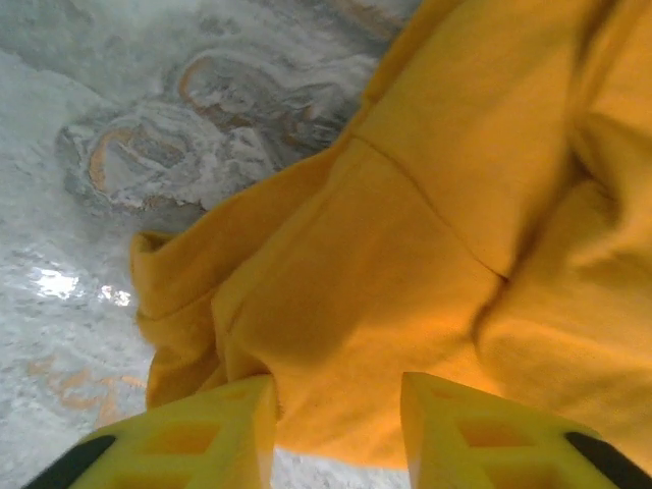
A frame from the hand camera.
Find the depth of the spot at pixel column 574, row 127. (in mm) approx. 89 millimetres
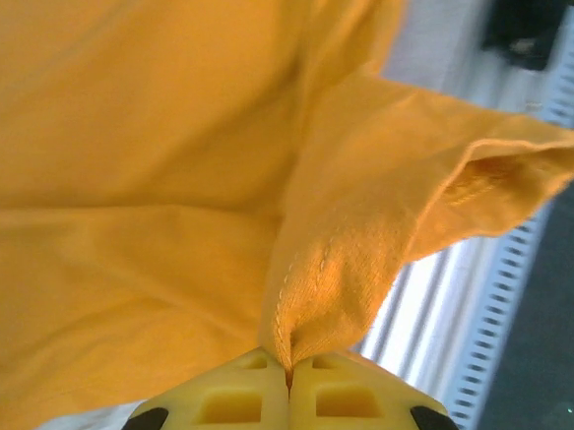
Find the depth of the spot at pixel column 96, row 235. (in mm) approx. 252 millimetres
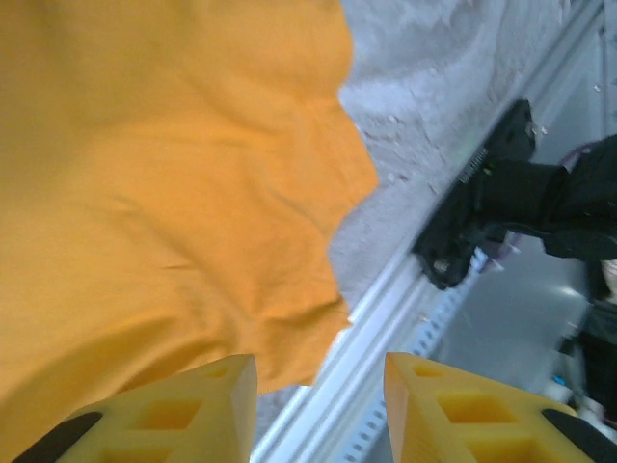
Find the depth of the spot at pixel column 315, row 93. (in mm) approx. 205 millimetres
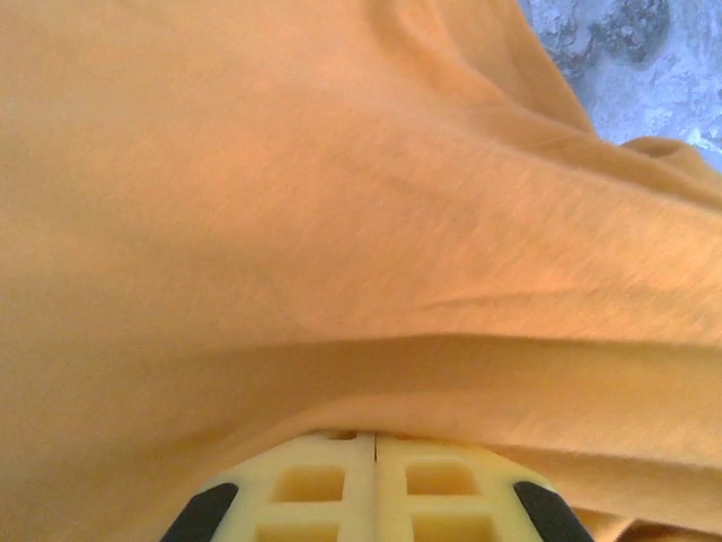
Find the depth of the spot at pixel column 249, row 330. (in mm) approx. 121 millimetres
